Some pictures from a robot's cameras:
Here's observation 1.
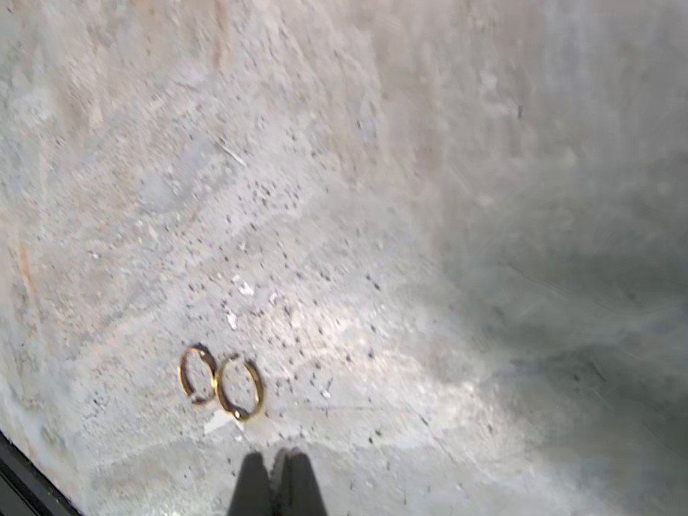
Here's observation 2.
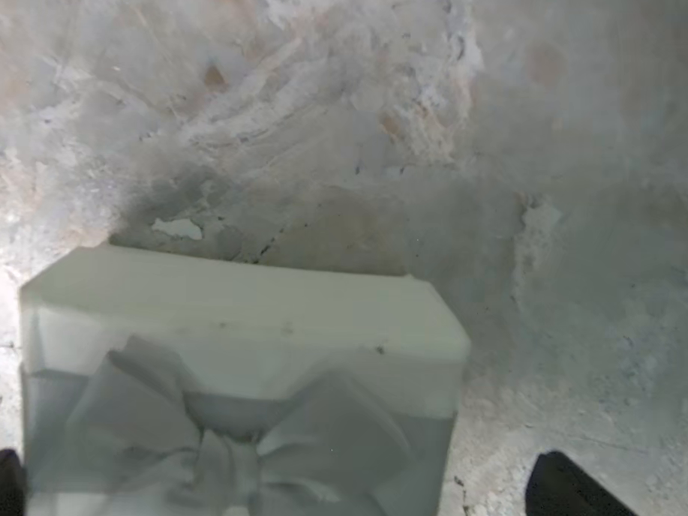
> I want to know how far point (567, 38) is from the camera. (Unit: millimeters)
114 millimetres
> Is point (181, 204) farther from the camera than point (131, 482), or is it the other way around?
point (181, 204)
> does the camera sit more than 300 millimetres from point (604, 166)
no
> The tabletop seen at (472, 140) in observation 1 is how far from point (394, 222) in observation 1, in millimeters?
29 millimetres
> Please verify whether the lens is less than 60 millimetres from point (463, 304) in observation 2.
no
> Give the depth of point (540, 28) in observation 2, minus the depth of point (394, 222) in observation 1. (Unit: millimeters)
-34 millimetres
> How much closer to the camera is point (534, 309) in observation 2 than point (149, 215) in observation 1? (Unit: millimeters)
63 millimetres
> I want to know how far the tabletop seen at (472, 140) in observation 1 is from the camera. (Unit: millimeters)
134 millimetres
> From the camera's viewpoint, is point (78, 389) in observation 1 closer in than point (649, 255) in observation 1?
no
